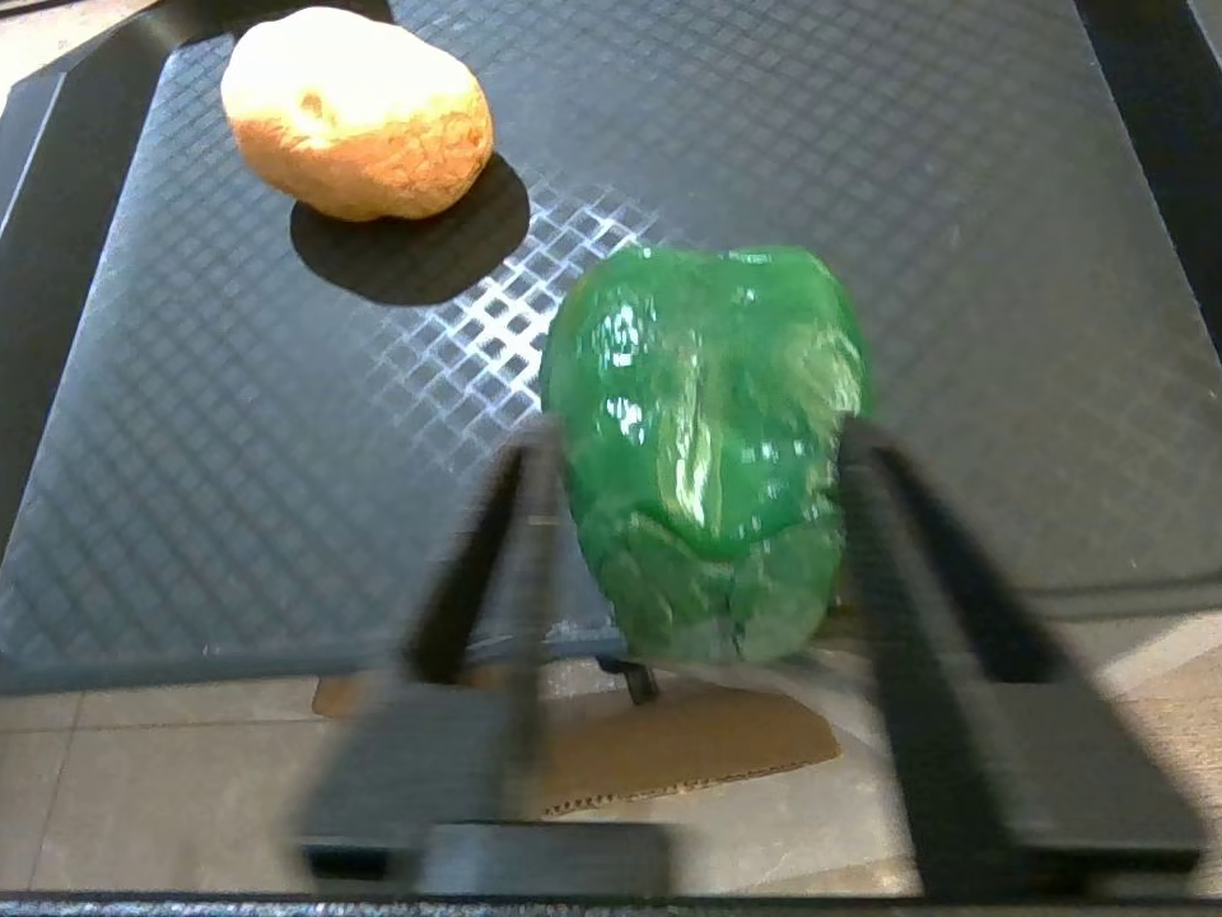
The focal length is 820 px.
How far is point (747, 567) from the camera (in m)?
0.156
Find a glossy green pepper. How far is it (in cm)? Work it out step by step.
Pixel: (704, 383)
Edges: (703, 253), (708, 662)
Size in the image = √((708 - 703)² + (662 - 253)²) = 409 px
True size ≈ 8.9 cm
Depth = focal length × true size / size in the image = 820 × 8.9 / 409 = 17.8 cm
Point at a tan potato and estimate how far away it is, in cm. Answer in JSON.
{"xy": [358, 116], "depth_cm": 25.5}
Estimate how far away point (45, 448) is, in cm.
28.4
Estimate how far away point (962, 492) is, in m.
0.213
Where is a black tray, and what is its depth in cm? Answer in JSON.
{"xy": [1111, 403], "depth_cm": 21.6}
